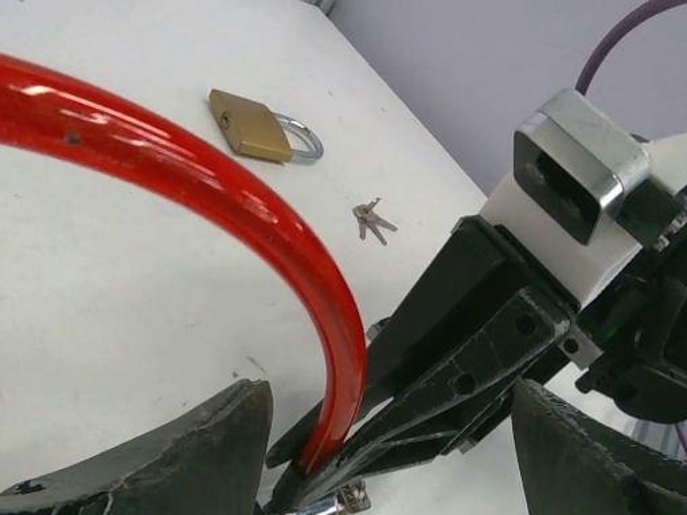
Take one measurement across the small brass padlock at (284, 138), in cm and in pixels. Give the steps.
True size ≈ 10.2 cm
Endpoints: (214, 117), (323, 151)
Apparent size = √((323 - 214)² + (151 - 117)²) = 114 px
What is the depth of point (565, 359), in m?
0.217
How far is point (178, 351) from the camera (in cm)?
27.5
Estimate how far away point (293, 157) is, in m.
0.466
